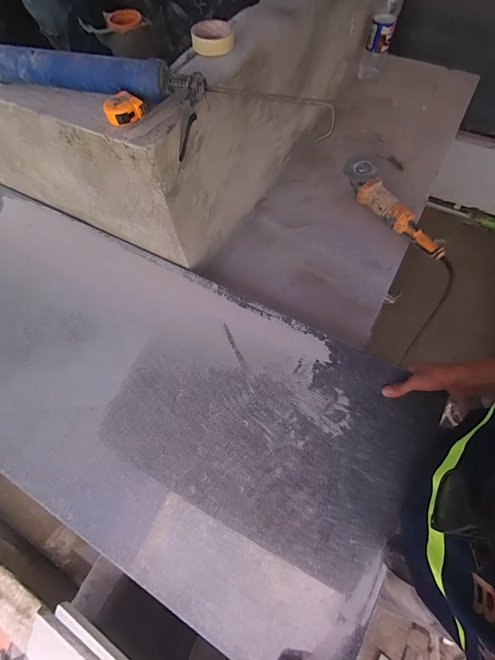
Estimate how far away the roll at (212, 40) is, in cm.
62.0
